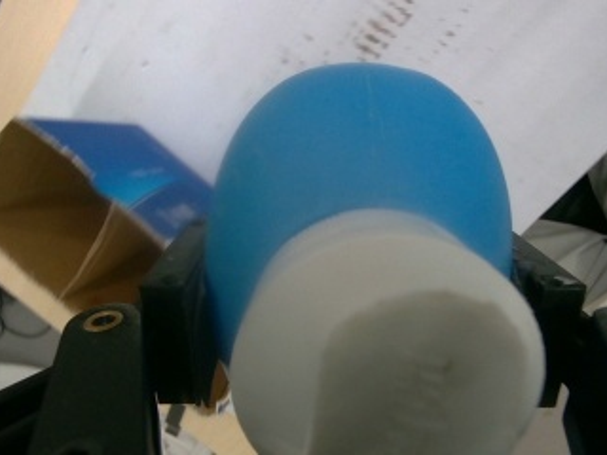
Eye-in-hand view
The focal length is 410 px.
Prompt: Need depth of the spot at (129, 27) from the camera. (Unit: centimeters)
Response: About 42.0 centimeters from the camera.

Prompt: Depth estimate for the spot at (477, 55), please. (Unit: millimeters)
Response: The spot at (477, 55) sits about 383 millimeters away.

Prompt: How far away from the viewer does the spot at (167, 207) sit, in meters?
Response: It's about 0.338 meters away.

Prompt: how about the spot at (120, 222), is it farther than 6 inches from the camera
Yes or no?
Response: Yes

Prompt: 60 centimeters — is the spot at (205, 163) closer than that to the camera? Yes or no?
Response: Yes

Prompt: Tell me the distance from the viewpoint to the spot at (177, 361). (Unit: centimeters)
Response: Roughly 7.7 centimeters.

